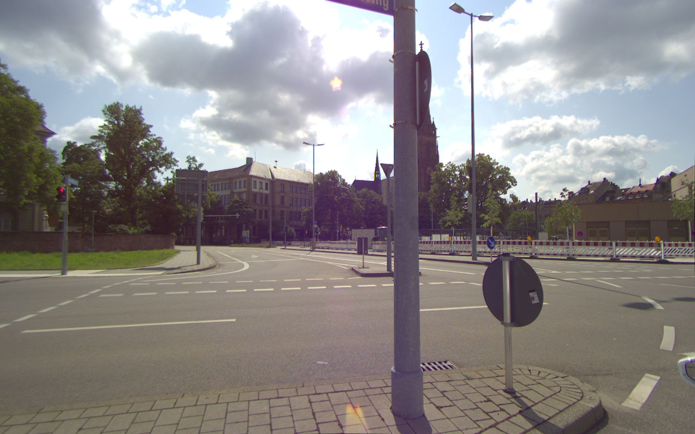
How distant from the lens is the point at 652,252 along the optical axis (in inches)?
789

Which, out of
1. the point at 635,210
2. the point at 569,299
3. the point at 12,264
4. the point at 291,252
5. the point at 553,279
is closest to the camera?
the point at 569,299

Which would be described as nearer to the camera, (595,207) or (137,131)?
(595,207)

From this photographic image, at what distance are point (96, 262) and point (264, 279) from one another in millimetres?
10344

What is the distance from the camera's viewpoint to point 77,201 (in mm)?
64776

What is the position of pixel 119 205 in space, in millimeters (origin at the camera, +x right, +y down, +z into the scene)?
(-37836, -2211, 58432)

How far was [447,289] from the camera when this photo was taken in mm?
8619

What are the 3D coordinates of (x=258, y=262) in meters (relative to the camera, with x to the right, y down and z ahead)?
(-5.15, 2.31, 19.95)

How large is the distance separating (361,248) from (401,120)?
42.7 ft

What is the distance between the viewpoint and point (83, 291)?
27.9ft

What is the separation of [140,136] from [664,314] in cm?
7006

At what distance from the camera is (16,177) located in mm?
32358

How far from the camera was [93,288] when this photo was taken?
29.3 feet

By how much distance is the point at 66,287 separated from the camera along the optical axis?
8908mm

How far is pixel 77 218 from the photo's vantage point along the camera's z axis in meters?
69.3

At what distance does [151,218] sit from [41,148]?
21492 mm

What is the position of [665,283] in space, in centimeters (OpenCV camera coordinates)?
(869, 168, 984)

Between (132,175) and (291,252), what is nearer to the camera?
(291,252)

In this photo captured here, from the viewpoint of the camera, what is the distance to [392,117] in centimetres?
276

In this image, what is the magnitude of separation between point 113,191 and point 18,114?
74.7 ft

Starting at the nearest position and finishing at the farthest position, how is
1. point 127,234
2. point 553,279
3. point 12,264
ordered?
point 553,279 < point 12,264 < point 127,234

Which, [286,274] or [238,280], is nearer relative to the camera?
[238,280]

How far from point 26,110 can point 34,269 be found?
30.2m
